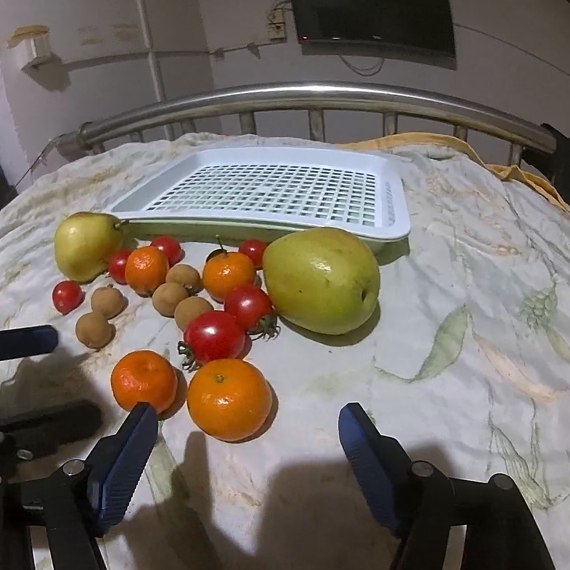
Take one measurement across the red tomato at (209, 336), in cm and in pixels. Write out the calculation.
Real span ~ 3.9 cm
Opposite edges: (178, 345), (242, 328)
Span in the image = sqrt((242 - 178)**2 + (345 - 328)**2) = 66 px
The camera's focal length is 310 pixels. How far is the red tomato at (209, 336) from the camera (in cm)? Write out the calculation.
Depth = focal length * real span / span in the image = 310 * 3.9 / 66 = 18.3 cm
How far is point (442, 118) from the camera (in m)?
0.367
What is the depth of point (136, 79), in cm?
80.5
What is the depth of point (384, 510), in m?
0.066
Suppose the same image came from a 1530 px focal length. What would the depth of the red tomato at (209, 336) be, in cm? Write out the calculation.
Depth = focal length * real span / span in the image = 1530 * 3.9 / 66 = 90.4 cm
